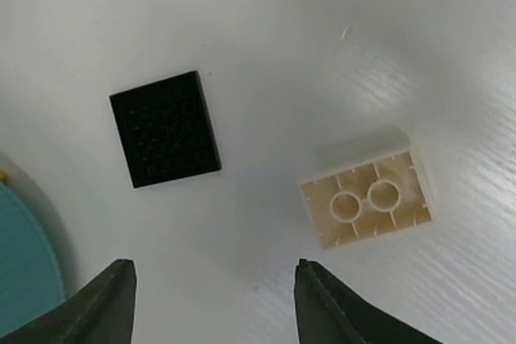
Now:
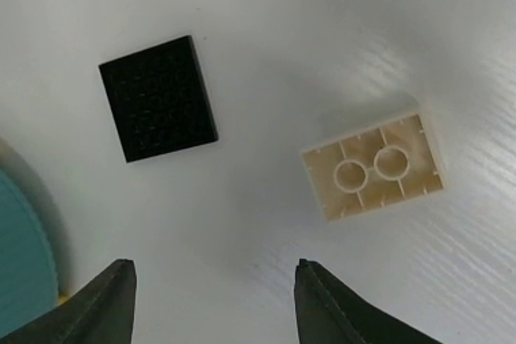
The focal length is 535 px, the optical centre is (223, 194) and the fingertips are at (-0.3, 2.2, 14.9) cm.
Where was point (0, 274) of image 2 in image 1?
[13, 292]
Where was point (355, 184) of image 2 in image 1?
[350, 214]
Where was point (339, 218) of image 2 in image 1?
[334, 247]
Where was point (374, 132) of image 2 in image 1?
[368, 166]
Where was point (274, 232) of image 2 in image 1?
[273, 256]
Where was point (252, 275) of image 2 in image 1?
[252, 297]
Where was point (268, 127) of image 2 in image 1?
[269, 158]
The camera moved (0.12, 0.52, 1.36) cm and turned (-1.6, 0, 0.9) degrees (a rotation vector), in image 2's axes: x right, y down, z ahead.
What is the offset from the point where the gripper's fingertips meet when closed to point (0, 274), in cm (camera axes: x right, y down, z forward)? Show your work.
In image 1: (13, 292)
Lens distortion: small
Without the rotation = (13, 292) rotated by (1.6, 0, -0.9) degrees = (15, 280)
Disparity in x = 15 − 0 = 15 px
Pixels from centre = 15 − 223 = -208 px
Depth = (focal length × move right − pixels from centre × move ahead) / disparity = (535 × 0.12 − (-208) × 1.36) / 15 = (64.2 − (-282.88)) / 15 = 347.08 / 15 = 23.1 cm
Right of the camera = (x − centre x) × depth / focal length = (0 − 223) × 23.1 / 535 = -9.6 cm
Down from the camera = (y − centre y) × depth / focal length = (274 − 194) × 23.1 / 535 = 3.5 cm
From the fingertips = (right, down, depth) − fingertips = (-9.6, 3.5, 23.1) − (-0.3, 2.2, 14.9) = (-9.3, 1.3, 8.2) cm
Is that point where the fingertips would close? no
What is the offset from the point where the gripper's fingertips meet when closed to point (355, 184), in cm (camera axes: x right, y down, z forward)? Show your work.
In image 1: (350, 214)
Lens distortion: small
Without the rotation = (350, 214) rotated by (1.6, 0, -0.9) degrees = (350, 197)
Disparity in y = 197 − 184 = 13 px
Pixels from centre = 197 − 194 = 3 px
Depth = (focal length × move down − pixels from centre × move ahead) / disparity = (535 × 0.52 − 3 × 1.36) / 13 = (278.2 − 4.08) / 13 = 274.12 / 13 = 21.1 cm
Right of the camera = (x − centre x) × depth / focal length = (355 − 223) × 21.1 / 535 = 5.2 cm
Down from the camera = (y − centre y) × depth / focal length = (184 − 194) × 21.1 / 535 = -0.4 cm
From the fingertips = (right, down, depth) − fingertips = (5.2, -0.4, 21.1) − (-0.3, 2.2, 14.9) = (5.5, -2.6, 6.2) cm
Is that point where the fingertips would close? no
